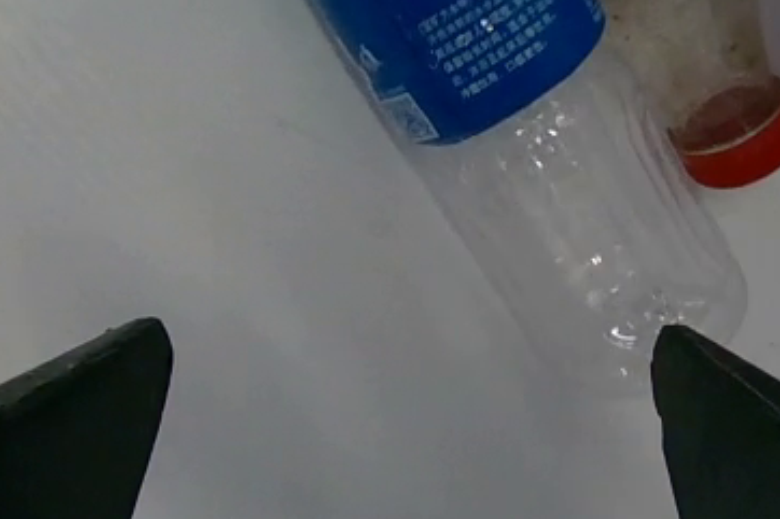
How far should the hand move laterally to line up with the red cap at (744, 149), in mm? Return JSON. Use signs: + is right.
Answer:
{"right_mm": 97}
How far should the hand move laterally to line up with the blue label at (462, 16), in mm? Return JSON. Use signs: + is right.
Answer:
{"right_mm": 10}
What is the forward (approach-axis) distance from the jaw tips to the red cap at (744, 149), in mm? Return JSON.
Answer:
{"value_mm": 102}
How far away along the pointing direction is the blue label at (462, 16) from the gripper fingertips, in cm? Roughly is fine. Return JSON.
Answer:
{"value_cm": 8}
